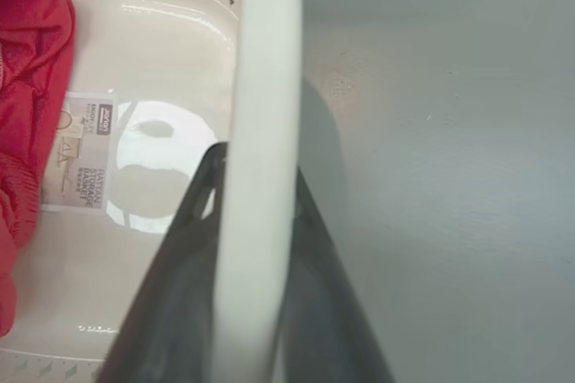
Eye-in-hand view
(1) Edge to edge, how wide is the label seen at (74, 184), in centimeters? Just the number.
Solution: 3
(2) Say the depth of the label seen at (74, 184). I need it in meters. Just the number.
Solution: 0.24
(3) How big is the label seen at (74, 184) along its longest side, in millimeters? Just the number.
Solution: 59
